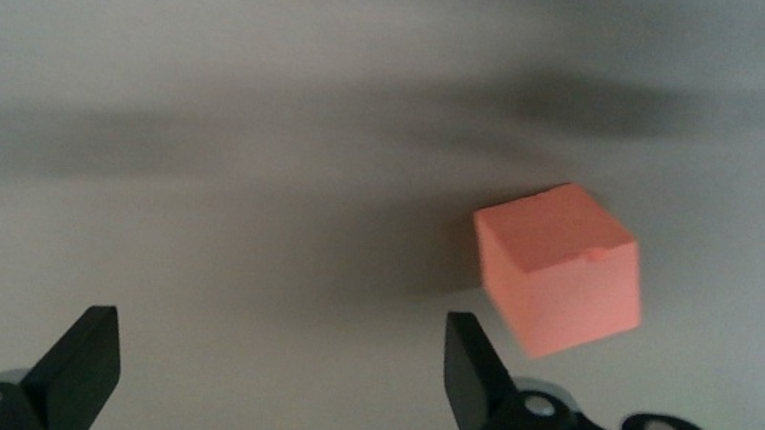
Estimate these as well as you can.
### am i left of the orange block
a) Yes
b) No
a

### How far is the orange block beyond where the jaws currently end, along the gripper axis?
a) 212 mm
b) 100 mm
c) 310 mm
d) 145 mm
b

